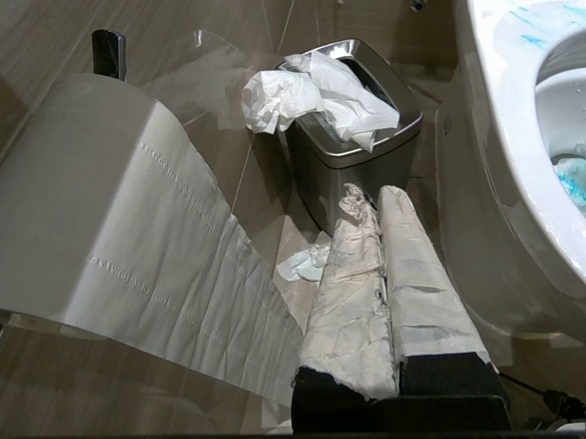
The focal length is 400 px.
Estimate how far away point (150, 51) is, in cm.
29.2
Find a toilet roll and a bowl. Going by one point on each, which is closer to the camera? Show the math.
Toilet roll: at (69, 201), depth ≈ 13.2 cm
Bowl: at (520, 182), depth ≈ 35.8 cm
Compare the depths: 13.2 < 35.8
Closer: toilet roll
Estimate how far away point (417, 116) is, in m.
0.538
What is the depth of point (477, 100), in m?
0.453
